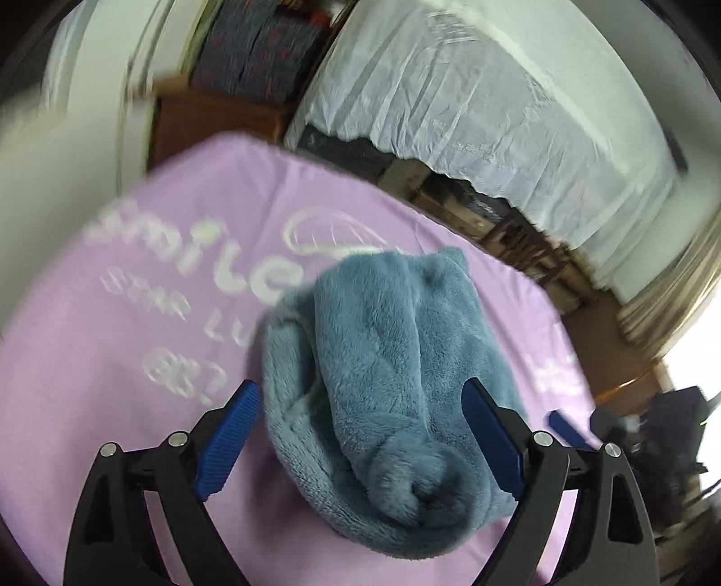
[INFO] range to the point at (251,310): 21.7 centimeters
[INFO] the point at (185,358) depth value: 16.3 centimeters
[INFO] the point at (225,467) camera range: 7.1 centimeters
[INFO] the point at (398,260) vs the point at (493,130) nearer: the point at (398,260)
